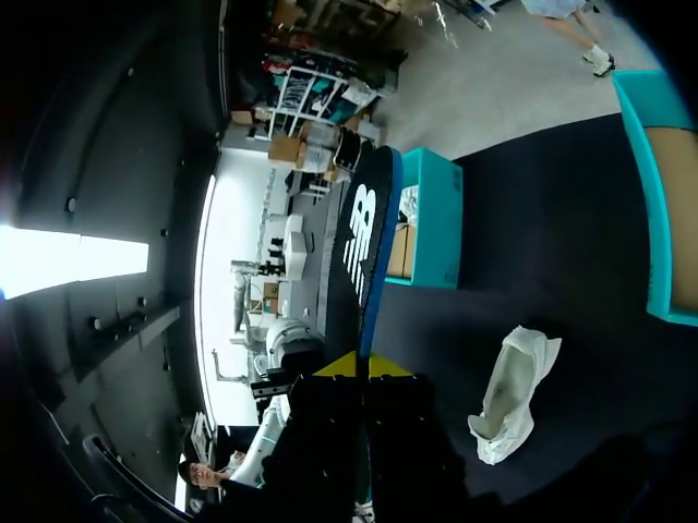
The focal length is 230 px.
Camera-wise, the spot at x=248, y=408 or the spot at x=489, y=258, which is closer? spot at x=489, y=258
Camera-wise, the spot at x=532, y=142 or the spot at x=350, y=157, which is closer? spot at x=532, y=142
Camera-wise, the spot at x=479, y=371 or the spot at x=373, y=294, which is closer? spot at x=373, y=294
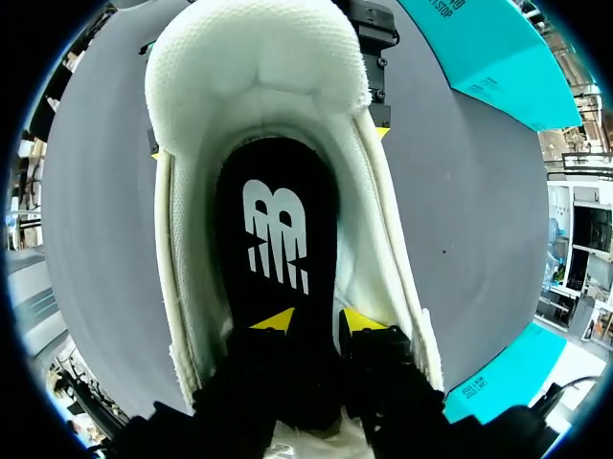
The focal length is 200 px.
Camera-wise, the spot at x=456, y=123 or the spot at x=354, y=318, which is closer? spot at x=354, y=318
Camera-wise, the spot at x=348, y=318 or the spot at x=398, y=181, which is closer? spot at x=348, y=318
Camera-wise, the spot at x=399, y=171 or the spot at x=487, y=251, which is closer? spot at x=399, y=171
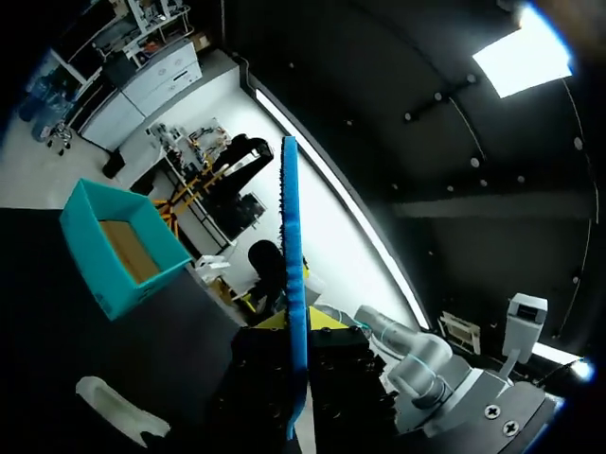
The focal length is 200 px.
Camera-wise, the spot at x=229, y=252 or the insole near x=291, y=274, which is closer? insole near x=291, y=274
Camera-wise, the spot at x=324, y=102 or the spot at x=454, y=223, which is closer? spot at x=454, y=223
Camera-wise, the spot at x=193, y=180 or the spot at x=266, y=207, which is closer? spot at x=193, y=180
